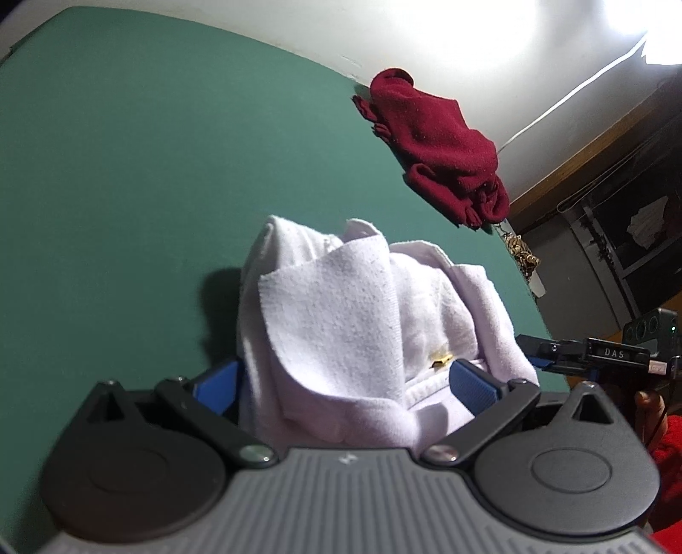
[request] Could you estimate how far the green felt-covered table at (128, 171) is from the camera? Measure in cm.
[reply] about 16.5 cm
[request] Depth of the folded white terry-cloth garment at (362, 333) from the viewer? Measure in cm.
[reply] about 14.7 cm
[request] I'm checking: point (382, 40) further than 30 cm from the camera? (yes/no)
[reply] yes
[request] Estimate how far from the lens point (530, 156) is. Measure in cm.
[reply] about 107.3 cm
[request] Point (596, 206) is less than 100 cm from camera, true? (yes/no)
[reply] no
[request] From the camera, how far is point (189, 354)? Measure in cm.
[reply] about 14.4 cm
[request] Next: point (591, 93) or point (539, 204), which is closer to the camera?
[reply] point (591, 93)
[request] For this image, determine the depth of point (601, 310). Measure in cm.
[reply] about 203.0 cm
